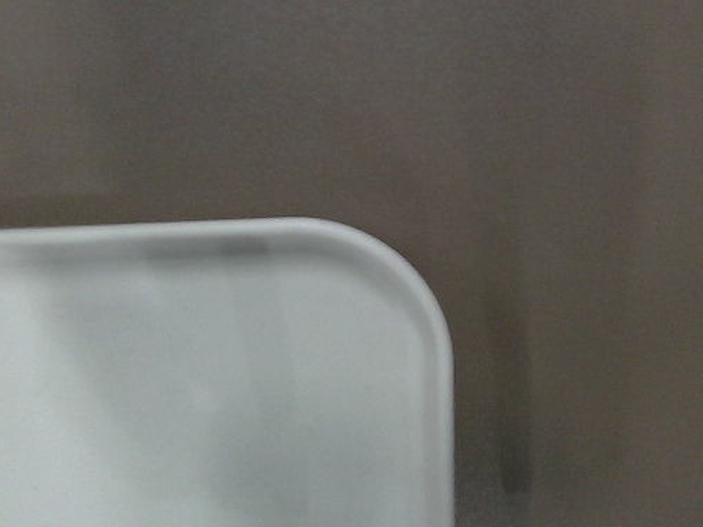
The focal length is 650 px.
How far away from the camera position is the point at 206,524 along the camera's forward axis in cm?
16.5

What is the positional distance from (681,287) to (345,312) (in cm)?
8.0

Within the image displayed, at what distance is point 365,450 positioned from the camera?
0.524 ft

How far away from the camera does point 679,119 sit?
141 millimetres

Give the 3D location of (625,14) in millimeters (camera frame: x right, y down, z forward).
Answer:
(59, -54, 136)

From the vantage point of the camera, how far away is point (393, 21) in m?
0.138

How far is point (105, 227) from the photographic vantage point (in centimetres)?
15.1

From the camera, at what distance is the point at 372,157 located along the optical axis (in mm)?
145

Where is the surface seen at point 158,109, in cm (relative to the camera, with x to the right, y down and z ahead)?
(-4.3, -3.4, 14.4)

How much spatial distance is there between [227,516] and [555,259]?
4.04 inches

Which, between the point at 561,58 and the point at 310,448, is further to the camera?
the point at 310,448

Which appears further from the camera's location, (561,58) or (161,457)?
(161,457)

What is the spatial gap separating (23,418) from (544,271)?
0.423 ft

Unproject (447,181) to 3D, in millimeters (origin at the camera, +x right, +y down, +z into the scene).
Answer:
(22, -19, 146)

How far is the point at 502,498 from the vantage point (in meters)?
0.165

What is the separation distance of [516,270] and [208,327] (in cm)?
7.3

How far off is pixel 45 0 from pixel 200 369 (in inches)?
3.47

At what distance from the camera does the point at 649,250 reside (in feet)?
0.487

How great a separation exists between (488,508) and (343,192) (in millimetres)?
89

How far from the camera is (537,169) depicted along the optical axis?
0.474ft
